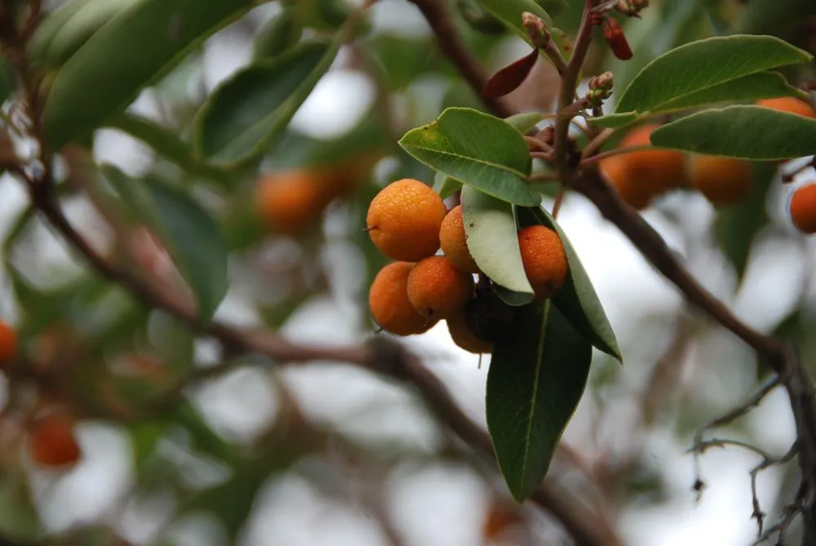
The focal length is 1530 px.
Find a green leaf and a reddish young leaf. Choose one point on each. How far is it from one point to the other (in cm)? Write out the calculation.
Green leaf: at (534, 392), depth: about 22.1 cm
Reddish young leaf: at (510, 76), depth: about 22.3 cm
Difference in the image plane: about 4.6 cm
Depth difference = 22.3 - 22.1 = 0.2 cm
Distance = sqrt(difference in the image plane^2 + depth difference^2) = sqrt(4.6^2 + 0.2^2) = 4.6 cm
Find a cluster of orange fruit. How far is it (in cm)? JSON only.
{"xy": [449, 272], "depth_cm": 21.3}
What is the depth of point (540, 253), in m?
0.207
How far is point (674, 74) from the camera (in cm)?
21.9
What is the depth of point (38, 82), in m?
0.284
